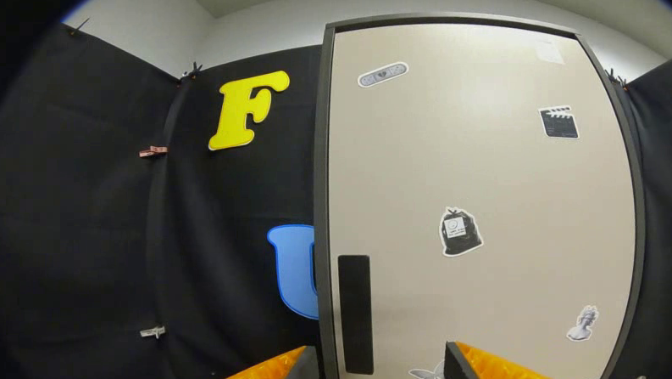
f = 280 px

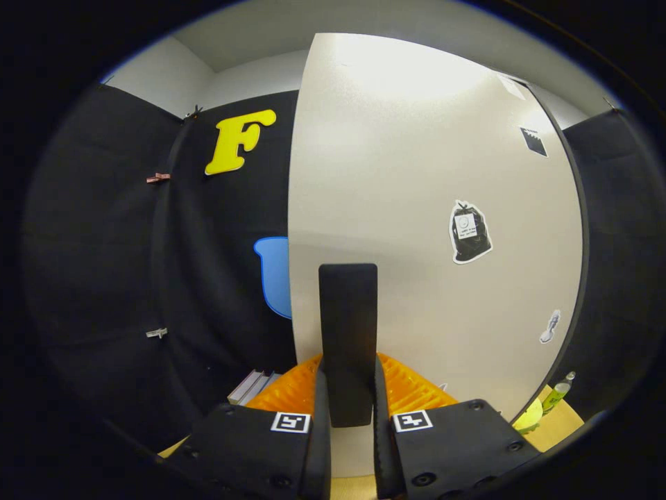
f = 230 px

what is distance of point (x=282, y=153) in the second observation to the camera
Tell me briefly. It's 70.2cm away.
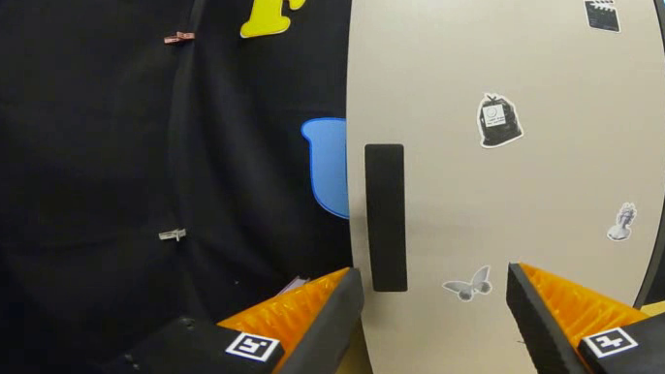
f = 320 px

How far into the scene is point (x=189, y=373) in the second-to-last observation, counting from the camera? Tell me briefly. 65.5cm or so.
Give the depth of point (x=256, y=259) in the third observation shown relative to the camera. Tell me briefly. It's about 98.3cm away.
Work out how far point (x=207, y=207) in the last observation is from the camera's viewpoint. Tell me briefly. I'd say 96.6cm.
